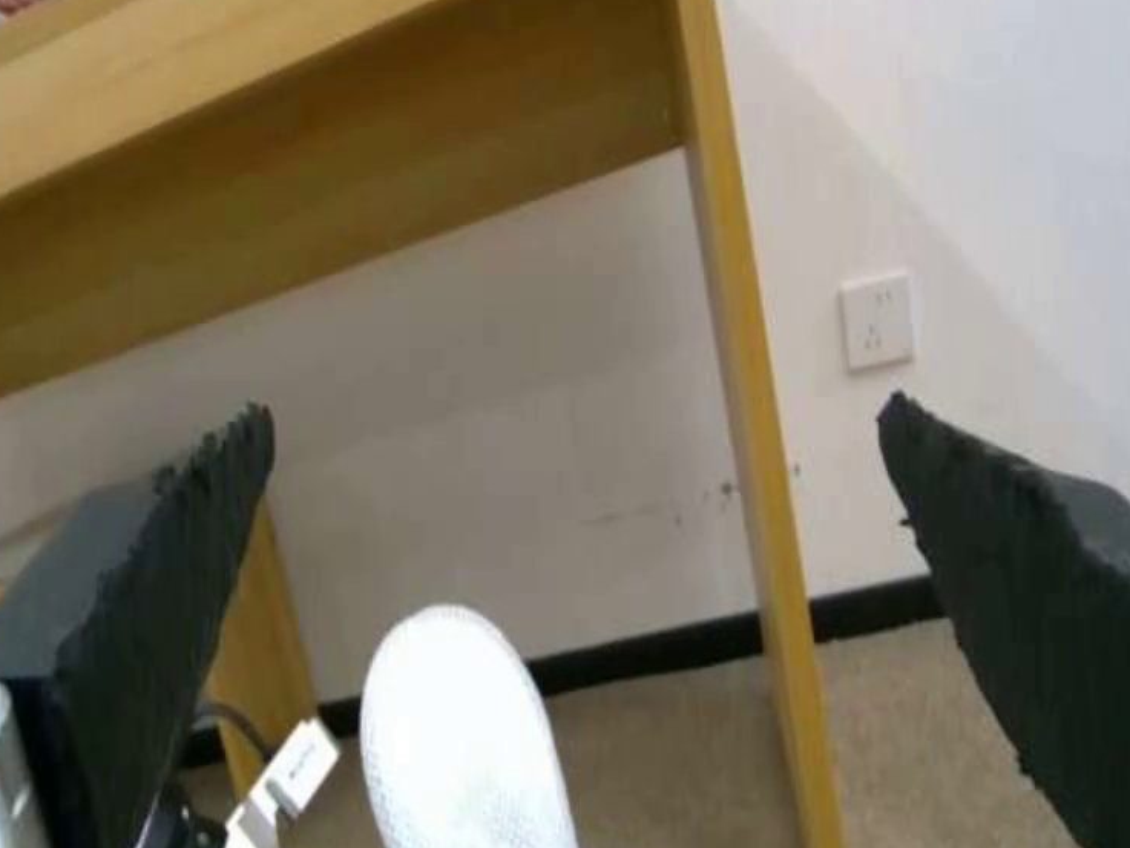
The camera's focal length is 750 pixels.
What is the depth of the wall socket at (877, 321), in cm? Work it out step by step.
Actual size ~ 9.0 cm
Edges: (844, 324), (912, 318)
Size in pixels = sqrt((912 - 844)**2 + (324 - 318)**2) = 68 px
Depth = focal length * actual size / size in pixels = 750 * 9.0 / 68 = 99.3 cm
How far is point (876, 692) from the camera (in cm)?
97.2
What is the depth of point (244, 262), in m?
1.060
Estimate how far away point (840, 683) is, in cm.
101.1
